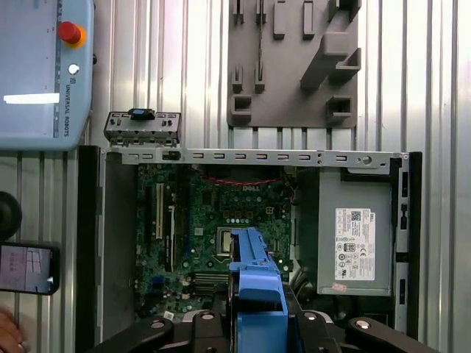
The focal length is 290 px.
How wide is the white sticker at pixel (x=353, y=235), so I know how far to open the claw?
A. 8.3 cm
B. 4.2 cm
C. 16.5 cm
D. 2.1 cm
B.
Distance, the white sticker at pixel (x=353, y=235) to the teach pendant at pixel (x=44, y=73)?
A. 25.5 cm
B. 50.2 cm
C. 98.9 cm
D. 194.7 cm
B.
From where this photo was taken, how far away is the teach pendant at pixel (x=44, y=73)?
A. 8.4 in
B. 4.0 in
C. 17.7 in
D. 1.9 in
C.
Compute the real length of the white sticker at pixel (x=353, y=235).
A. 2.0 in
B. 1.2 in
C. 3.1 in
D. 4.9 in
C.
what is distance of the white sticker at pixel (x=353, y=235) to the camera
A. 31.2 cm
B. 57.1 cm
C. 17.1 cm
A.
